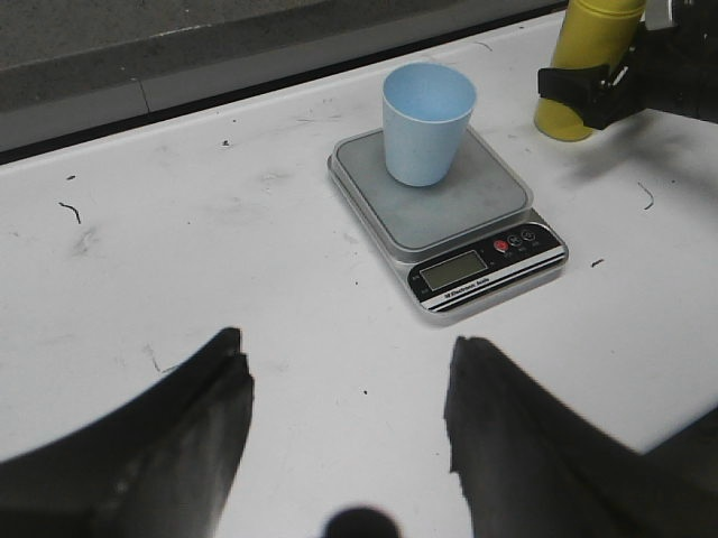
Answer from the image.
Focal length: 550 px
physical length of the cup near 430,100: 10 centimeters
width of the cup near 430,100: 6 centimeters
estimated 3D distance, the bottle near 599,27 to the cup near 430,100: 16 centimeters
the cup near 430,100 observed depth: 47 centimeters
